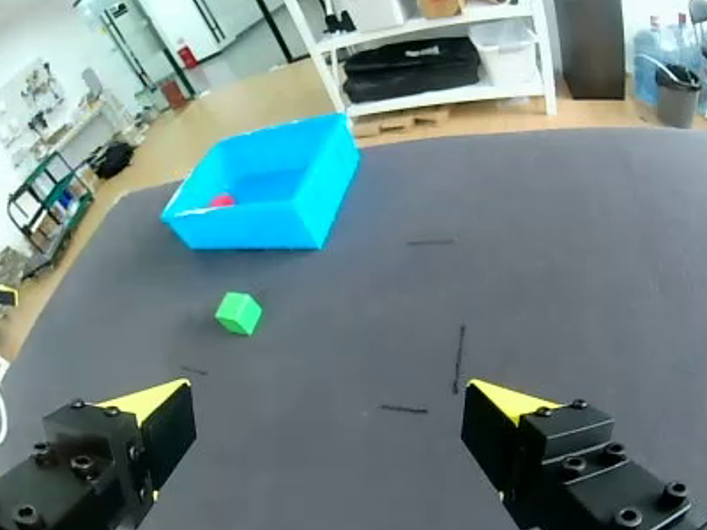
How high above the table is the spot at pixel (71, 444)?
It's 224 mm up.

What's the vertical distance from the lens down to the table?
It's 267 mm up.

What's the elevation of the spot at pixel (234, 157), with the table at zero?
It's 43 mm up.

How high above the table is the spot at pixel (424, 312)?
It's 0 mm up.

